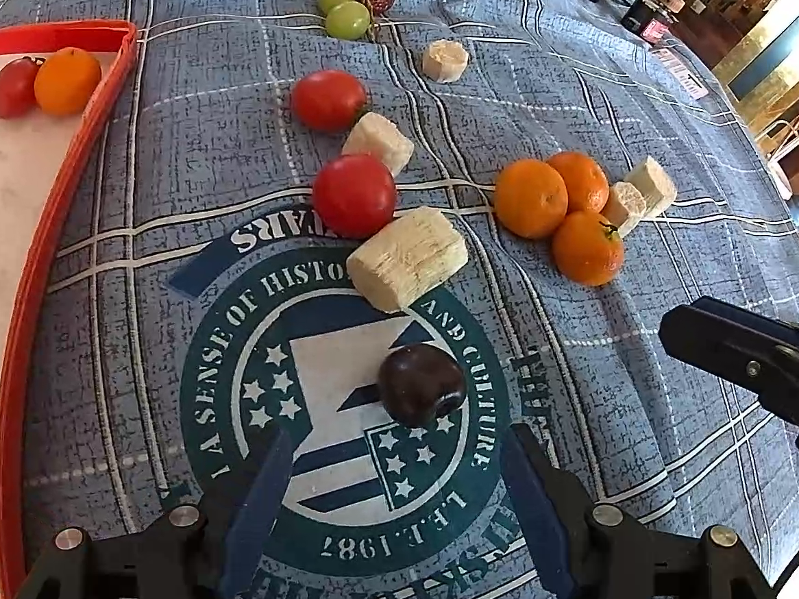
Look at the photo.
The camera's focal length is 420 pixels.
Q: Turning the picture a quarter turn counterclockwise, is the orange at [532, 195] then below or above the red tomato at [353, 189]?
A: above
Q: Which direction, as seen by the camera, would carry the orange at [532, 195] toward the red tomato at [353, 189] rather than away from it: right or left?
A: left
